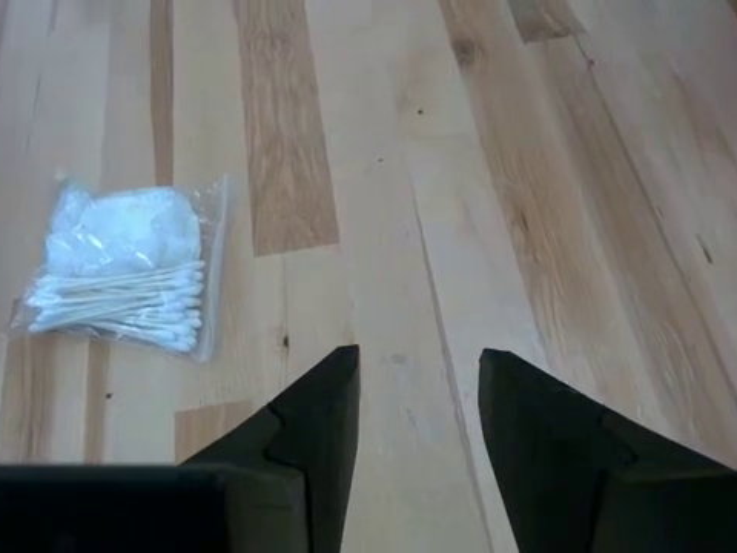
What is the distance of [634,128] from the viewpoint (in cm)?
28.0

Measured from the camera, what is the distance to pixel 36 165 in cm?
29.8

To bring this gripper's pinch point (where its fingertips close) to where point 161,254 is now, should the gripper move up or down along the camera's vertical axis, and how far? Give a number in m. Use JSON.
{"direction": "up", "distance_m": 0.030}

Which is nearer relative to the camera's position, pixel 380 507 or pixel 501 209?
pixel 380 507

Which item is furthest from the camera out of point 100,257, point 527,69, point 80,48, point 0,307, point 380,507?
point 80,48

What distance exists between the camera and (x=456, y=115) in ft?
0.957

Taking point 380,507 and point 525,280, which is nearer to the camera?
point 380,507

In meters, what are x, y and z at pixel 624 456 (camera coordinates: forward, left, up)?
(0.060, -0.031, -0.022)

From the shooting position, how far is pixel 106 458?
228 millimetres

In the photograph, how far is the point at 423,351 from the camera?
0.781ft

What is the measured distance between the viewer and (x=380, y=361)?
9.34 inches

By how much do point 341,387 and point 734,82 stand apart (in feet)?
1.073

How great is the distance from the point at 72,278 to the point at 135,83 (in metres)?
0.149

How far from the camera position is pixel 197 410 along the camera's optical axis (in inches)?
9.20

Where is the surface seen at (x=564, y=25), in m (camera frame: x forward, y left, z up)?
(0.314, -0.124, 0.159)

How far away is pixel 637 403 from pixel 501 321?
70 mm

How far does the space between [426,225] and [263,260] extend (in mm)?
88

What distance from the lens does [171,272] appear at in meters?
0.244

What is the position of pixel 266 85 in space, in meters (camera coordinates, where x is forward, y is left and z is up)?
(0.311, 0.064, 0.119)

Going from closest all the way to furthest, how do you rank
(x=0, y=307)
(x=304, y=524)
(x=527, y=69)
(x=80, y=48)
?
(x=304, y=524) < (x=0, y=307) < (x=527, y=69) < (x=80, y=48)

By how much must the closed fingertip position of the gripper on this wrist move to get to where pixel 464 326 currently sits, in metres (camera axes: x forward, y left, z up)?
(0.132, -0.035, -0.005)

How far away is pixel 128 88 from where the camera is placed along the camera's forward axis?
318 millimetres

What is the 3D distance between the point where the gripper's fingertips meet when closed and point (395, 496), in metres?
0.129

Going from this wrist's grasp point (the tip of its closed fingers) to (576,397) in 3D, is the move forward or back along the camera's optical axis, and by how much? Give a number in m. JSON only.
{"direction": "back", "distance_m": 0.030}

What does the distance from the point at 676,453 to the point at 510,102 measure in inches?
10.53

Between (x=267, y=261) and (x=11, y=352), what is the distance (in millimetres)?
137

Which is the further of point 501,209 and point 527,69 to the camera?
point 527,69
